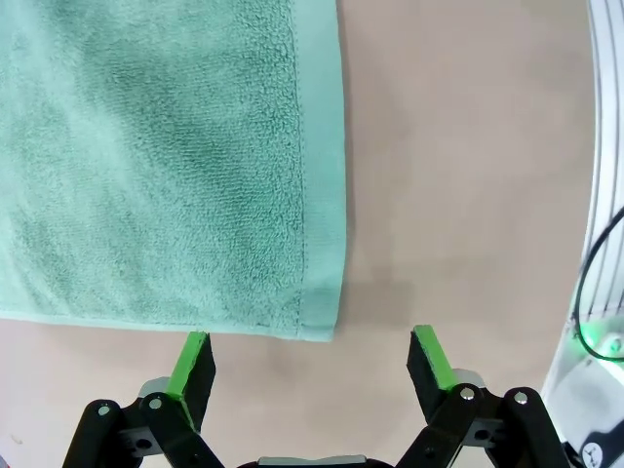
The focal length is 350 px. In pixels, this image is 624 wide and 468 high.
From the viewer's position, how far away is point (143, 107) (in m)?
0.136

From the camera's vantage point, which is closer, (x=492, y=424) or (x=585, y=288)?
(x=492, y=424)

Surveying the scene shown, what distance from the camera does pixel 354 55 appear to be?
129mm

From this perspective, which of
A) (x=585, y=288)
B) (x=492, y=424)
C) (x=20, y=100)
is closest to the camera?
(x=492, y=424)

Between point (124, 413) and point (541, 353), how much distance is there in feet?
0.709

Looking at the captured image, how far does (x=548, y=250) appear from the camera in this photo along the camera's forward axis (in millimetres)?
154

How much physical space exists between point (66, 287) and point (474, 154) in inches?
8.79

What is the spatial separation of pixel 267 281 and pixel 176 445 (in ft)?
0.303

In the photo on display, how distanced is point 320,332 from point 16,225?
0.186 m

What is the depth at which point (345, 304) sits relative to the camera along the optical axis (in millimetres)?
166

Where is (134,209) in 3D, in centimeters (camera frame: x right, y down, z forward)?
(-8.4, -1.5, 15.3)

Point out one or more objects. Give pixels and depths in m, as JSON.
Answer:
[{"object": "towel", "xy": [165, 166], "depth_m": 0.145}]

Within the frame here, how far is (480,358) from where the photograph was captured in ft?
0.578

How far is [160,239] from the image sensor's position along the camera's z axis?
158mm

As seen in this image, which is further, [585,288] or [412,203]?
[585,288]

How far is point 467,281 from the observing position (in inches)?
6.32

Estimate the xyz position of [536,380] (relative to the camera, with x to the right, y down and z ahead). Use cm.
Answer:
(14.5, 9.0, 18.3)

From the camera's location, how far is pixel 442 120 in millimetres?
136
